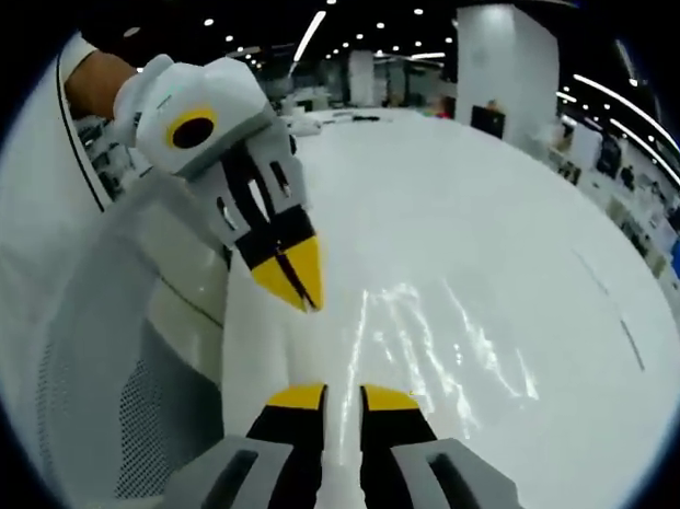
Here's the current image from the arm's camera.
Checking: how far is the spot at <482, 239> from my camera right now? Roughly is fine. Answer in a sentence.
The spot at <482, 239> appears at a camera distance of 30 cm.
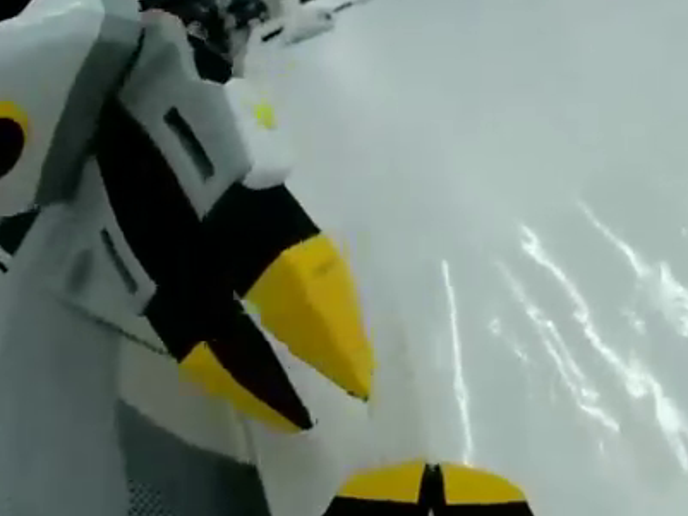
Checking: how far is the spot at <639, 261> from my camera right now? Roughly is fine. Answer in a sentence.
The spot at <639, 261> appears at a camera distance of 15 cm.
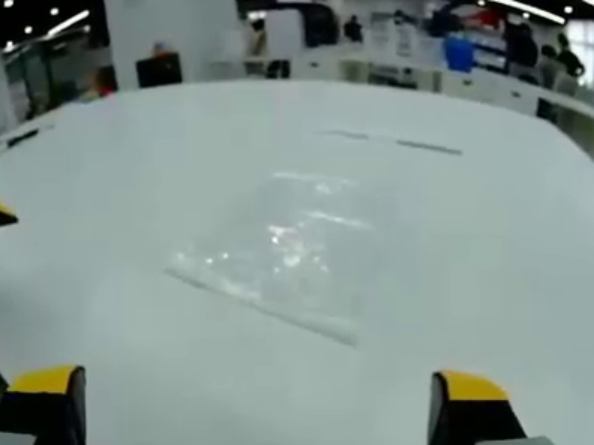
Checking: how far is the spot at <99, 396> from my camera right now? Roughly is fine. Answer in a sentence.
The spot at <99, 396> appears at a camera distance of 15 cm.
